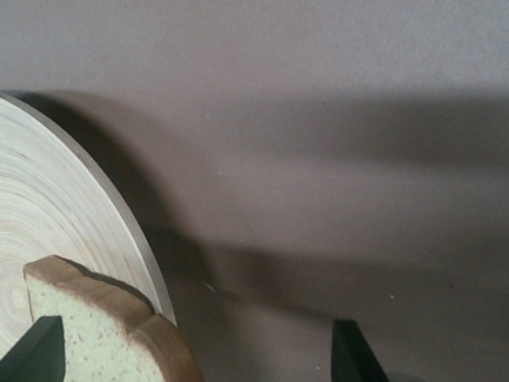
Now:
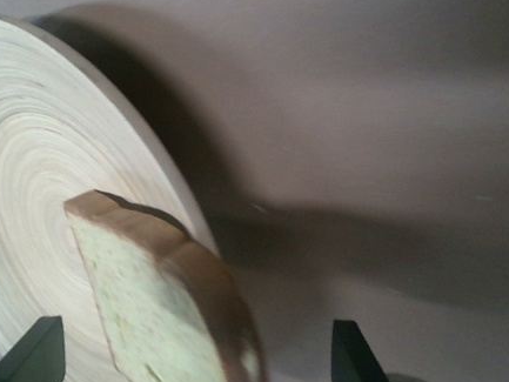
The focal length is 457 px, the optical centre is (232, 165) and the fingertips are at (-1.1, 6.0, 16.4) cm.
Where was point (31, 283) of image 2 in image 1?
out of view
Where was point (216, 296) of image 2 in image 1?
[180, 367]
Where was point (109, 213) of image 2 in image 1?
[74, 280]
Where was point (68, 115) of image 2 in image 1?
[45, 186]
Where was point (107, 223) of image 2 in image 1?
[74, 291]
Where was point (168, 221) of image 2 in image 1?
[133, 293]
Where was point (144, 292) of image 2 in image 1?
[104, 357]
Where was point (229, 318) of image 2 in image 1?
out of view
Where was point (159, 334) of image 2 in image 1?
out of view
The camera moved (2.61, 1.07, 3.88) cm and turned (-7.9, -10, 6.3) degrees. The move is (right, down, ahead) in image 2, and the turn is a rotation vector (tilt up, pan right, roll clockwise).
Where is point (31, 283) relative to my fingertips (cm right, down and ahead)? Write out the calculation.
Match in image 1: out of view, so can't triangulate
Depth ≈ 36.2 cm
Right of the camera ≈ -16.1 cm
Down from the camera ≈ 9.5 cm
Offset = (right, down, depth) − fingertips = (-16.1, 9.5, 36.2) − (-1.1, 6.0, 16.4) = (-15.0, 3.5, 19.8) cm
Between the fingers? no
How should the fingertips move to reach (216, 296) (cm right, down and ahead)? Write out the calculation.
Match in image 1: (180, 367)
Lens distortion: small
Without the rotation = (180, 367) rotated by (7.9, 10, -6.3) degrees = (279, 295)
Disparity in x = 279 − 216 = 63 px
Pixels from centre = 279 − 232 = 47 px
Depth = (focal length × move right − pixels from centre × move ahead) ÷ disparity = (457 × 2.61 − 47 × 3.88) ÷ 63 = (1192.77 − 182.36) ÷ 63 = 1010.41 ÷ 63 = 16.0 cm
Right of the camera = (x − centre x) × depth ÷ focal length = (216 − 232) × 16.0 ÷ 457 = -0.6 cm
Down from the camera = (y − centre y) × depth ÷ focal length = (296 − 165) × 16.0 ÷ 457 = 4.6 cm
Offset = (right, down, depth) − fingertips = (-0.6, 4.6, 16.0) − (-1.1, 6.0, 16.4) = (0.5, -1.4, -0.4) cm
Between the fingers? maybe
